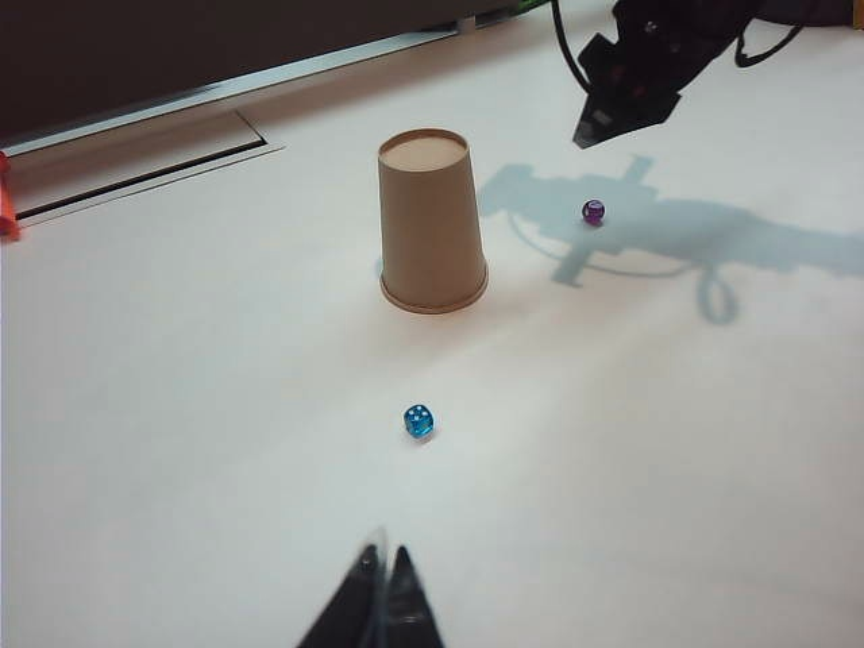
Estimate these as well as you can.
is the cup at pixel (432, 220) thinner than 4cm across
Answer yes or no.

no

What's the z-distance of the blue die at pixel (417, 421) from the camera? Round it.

31cm

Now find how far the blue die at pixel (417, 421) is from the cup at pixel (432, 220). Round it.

12cm

